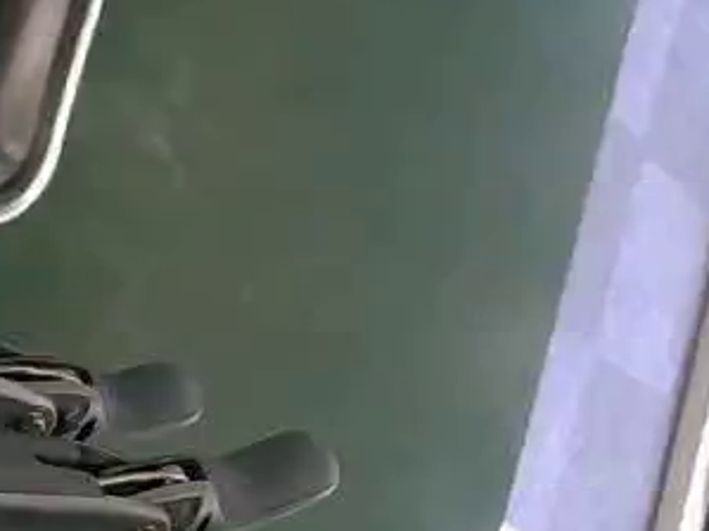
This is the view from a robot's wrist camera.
which one is more distant point (496,385) or point (143,145)
=> point (496,385)
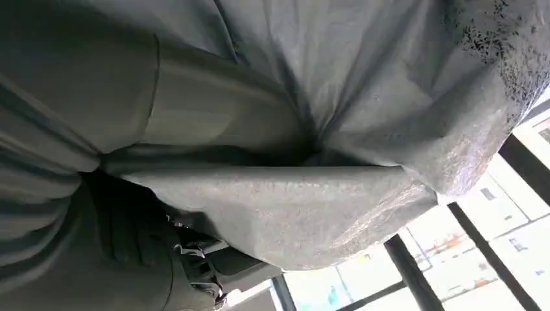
which one is more distant point (526,167) or point (434,223)
=> point (434,223)
